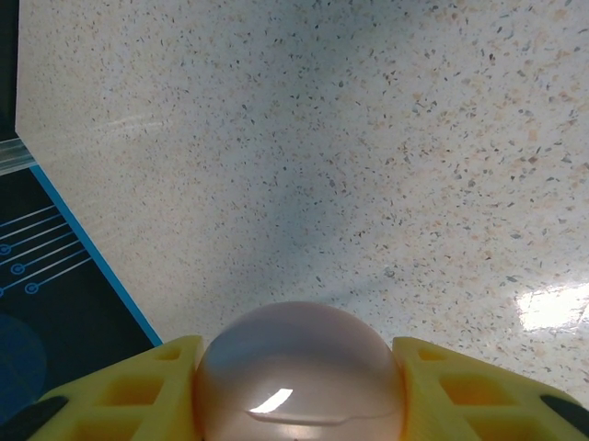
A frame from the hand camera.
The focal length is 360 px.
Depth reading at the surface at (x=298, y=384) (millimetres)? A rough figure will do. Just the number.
74

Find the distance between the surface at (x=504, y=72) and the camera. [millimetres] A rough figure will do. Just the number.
157

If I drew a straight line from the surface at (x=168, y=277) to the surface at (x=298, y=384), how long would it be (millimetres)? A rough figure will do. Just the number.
413

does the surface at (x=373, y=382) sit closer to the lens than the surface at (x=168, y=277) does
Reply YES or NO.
YES

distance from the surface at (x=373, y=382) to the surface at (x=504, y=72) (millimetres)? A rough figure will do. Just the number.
150

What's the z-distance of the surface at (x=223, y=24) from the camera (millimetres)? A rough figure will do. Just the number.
236

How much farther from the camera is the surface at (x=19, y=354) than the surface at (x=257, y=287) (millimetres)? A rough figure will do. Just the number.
182

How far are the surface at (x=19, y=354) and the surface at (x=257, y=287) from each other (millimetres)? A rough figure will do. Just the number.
433

